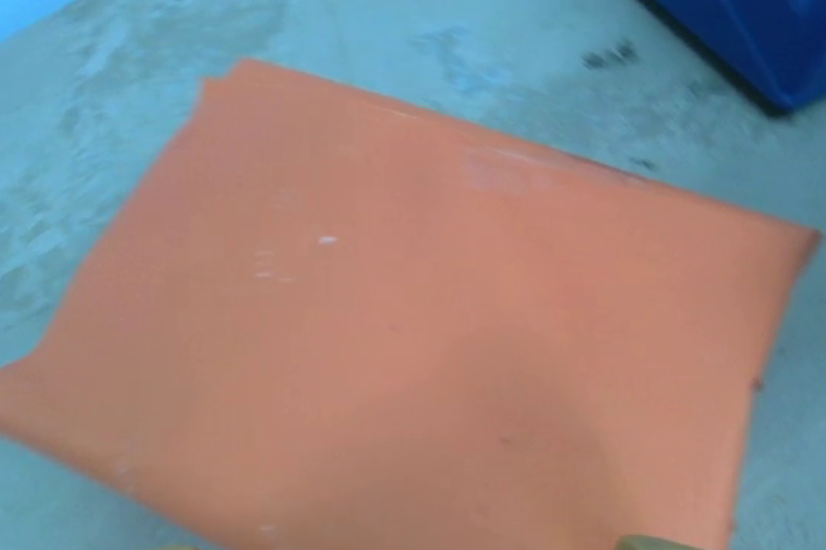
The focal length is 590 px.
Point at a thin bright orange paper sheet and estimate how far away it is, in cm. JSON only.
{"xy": [413, 352], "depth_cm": 16.4}
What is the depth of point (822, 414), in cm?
22.3
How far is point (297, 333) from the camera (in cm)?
17.1
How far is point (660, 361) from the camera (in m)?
0.16
